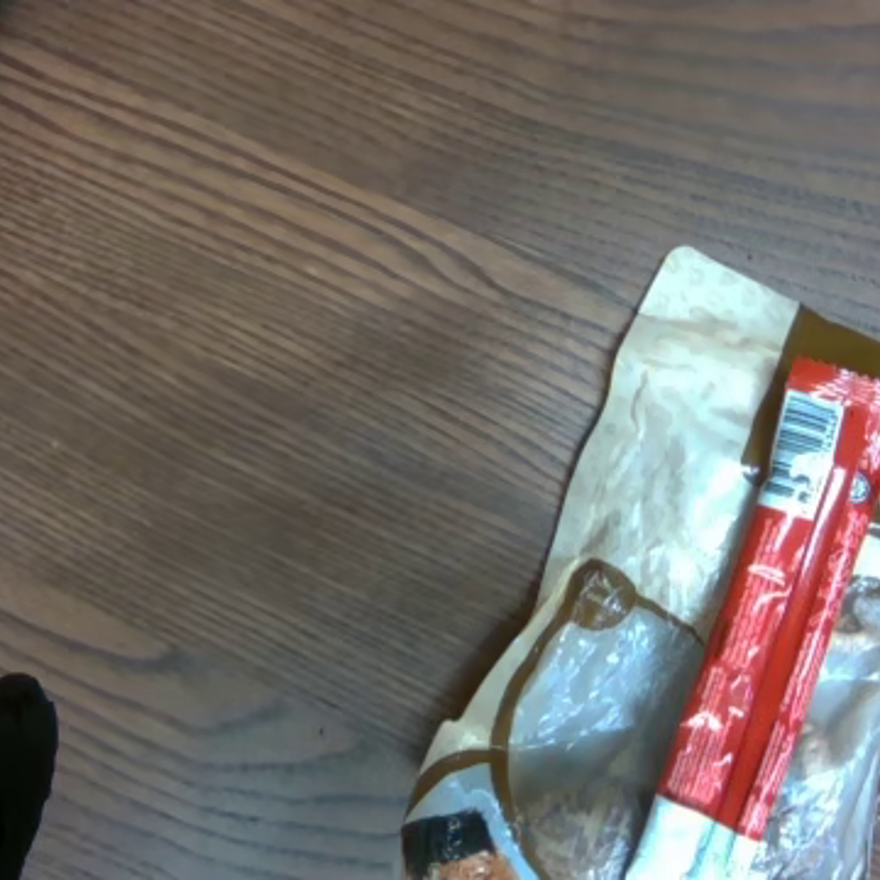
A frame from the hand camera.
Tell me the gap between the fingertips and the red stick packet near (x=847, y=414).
16.4 centimeters
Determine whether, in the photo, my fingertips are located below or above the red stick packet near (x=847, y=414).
below
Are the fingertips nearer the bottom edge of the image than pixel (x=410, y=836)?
no
